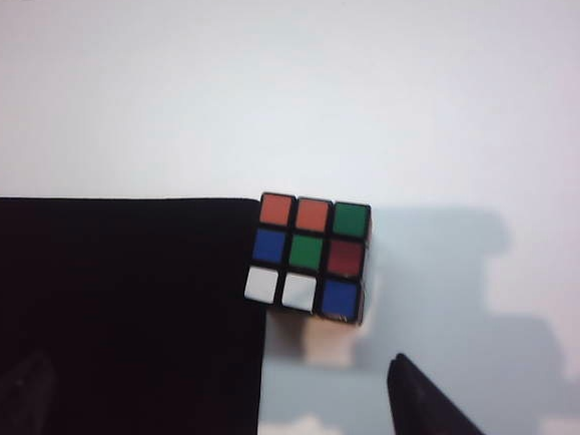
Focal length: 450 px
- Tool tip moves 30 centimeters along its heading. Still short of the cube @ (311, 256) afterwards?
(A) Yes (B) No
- (B)
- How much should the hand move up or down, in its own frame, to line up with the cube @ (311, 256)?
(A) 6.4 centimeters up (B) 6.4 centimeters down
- (B)
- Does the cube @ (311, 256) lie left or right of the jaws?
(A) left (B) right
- (B)
